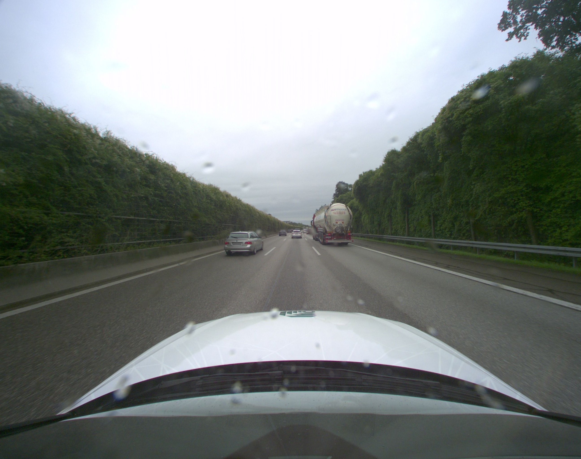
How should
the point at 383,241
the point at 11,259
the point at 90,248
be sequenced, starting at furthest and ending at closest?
the point at 383,241, the point at 90,248, the point at 11,259

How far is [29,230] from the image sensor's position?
520cm

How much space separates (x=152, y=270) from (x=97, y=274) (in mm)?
1997

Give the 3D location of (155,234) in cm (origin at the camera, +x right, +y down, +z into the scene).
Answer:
(-677, 32, 1061)

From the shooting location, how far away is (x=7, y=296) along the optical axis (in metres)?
4.44

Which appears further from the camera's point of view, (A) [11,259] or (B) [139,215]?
(B) [139,215]

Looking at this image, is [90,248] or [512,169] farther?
[512,169]

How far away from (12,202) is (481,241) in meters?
20.2

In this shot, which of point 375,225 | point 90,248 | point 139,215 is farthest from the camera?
point 375,225

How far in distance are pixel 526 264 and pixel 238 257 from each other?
508 inches

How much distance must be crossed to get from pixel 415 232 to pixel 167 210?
20824 millimetres

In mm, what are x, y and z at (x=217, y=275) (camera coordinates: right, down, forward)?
(-2664, 1601, 7500)

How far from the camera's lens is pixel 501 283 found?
5.81m

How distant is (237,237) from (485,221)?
47.2 feet

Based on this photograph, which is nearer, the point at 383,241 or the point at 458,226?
the point at 458,226

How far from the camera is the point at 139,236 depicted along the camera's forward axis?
31.4ft

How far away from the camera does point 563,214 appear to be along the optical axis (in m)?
9.14

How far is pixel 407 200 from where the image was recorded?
844 inches

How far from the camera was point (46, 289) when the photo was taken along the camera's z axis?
5108mm

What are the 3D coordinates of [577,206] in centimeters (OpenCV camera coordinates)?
(1148, -85, 882)

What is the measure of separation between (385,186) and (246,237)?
1846cm

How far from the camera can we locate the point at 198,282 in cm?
640

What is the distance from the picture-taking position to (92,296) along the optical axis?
5172 millimetres
